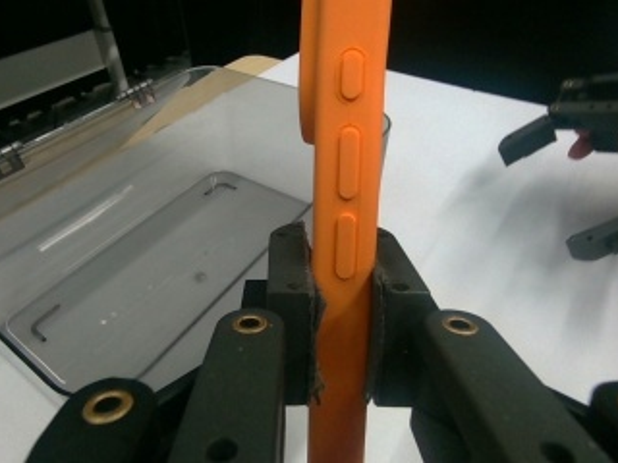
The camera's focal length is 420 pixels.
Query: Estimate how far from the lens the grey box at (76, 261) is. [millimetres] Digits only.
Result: 306
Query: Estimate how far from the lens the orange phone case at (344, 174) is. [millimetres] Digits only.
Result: 81
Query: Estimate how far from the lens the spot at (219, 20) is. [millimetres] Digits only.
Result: 1545
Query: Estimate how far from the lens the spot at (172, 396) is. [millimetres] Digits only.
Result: 65
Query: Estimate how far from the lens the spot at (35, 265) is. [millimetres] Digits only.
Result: 303
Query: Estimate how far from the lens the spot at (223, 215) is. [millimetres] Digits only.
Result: 347
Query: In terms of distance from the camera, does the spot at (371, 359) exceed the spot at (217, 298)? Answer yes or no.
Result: no
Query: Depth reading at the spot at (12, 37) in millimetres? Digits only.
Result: 1419
